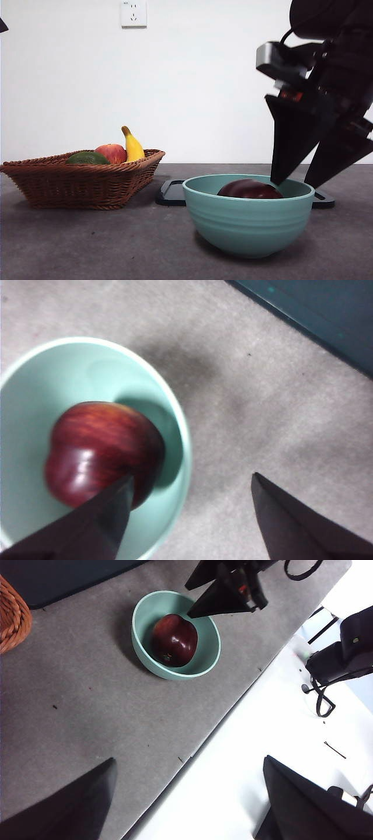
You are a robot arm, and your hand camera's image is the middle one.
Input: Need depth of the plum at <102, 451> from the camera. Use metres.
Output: 0.127
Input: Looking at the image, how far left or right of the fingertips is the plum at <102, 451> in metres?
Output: 0.044 to the left
